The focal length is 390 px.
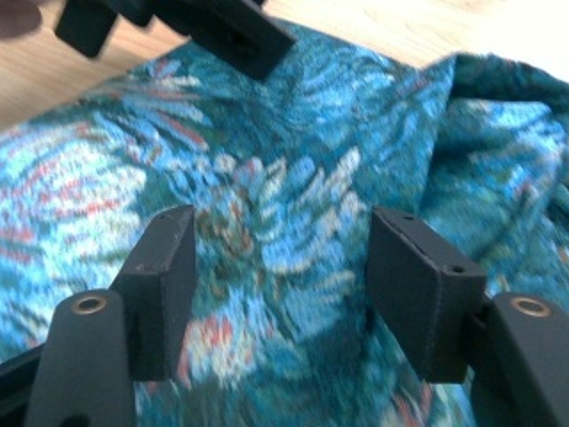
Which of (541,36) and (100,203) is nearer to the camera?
(100,203)

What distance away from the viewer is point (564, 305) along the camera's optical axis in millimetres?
143

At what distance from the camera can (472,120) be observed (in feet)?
0.459

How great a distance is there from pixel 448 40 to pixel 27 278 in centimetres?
26.7

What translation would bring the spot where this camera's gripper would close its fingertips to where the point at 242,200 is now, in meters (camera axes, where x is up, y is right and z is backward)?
(0.011, -0.013, -0.021)

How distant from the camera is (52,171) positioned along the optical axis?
10.5 cm

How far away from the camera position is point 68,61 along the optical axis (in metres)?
0.224

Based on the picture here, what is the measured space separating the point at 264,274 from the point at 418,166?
0.188ft

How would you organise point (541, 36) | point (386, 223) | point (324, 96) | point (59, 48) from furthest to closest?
point (541, 36) → point (59, 48) → point (324, 96) → point (386, 223)

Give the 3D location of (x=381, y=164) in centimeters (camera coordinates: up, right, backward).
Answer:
(1.5, 3.0, -12.4)

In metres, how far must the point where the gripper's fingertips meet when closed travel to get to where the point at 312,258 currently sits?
0.016

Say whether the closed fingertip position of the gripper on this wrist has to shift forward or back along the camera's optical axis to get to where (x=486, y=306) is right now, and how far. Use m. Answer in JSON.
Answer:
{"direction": "back", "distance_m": 0.042}

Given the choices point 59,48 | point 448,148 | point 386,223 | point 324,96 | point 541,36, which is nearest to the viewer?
point 386,223

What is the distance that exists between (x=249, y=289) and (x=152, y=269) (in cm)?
5.8

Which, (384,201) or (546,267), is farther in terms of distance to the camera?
(546,267)

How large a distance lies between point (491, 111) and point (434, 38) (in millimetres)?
140

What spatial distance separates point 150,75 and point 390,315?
0.515 ft

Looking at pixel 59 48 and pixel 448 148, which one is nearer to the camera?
pixel 448 148

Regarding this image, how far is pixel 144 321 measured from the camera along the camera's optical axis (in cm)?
6.8

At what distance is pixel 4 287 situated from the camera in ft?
0.288

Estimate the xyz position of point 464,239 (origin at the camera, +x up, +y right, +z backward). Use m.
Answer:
(-0.008, 0.057, -0.129)

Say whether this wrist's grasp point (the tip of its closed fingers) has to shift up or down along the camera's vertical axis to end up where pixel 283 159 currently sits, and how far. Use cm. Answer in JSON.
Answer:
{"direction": "up", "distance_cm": 2.7}

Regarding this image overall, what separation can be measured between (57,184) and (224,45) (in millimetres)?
80

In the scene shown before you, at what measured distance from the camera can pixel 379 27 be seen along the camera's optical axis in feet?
0.855

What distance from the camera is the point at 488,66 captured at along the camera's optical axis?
135mm

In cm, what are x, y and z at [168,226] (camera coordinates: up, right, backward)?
(-0.3, -2.6, -8.5)

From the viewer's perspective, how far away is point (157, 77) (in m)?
0.181
